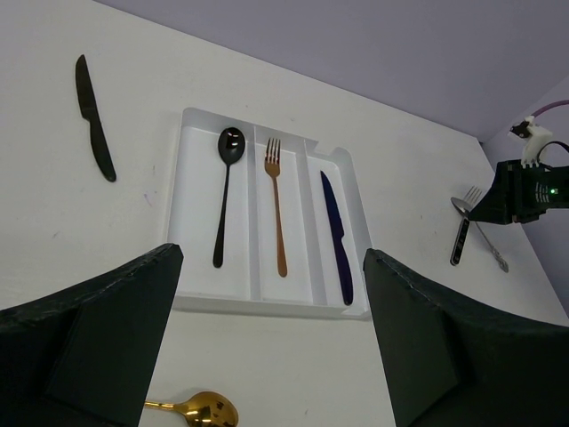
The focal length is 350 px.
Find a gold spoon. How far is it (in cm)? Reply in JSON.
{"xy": [208, 409], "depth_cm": 30.4}
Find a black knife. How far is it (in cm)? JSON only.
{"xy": [87, 104], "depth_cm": 43.7}
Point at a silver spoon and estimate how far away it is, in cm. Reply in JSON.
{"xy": [463, 208], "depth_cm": 66.7}
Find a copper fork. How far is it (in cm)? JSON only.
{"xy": [273, 146], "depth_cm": 51.9}
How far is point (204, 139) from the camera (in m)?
0.490
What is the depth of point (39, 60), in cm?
44.9
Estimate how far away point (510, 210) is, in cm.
54.6
